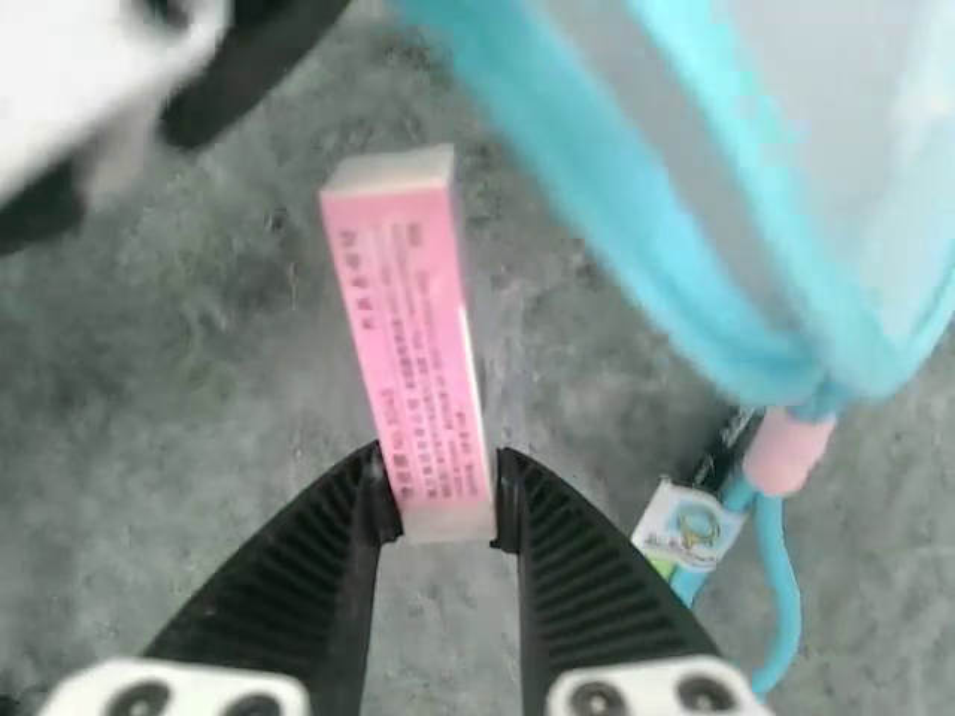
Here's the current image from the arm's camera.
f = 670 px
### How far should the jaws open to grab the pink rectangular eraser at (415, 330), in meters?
0.019

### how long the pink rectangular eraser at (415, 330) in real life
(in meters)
0.070

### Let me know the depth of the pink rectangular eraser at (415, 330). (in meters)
0.108

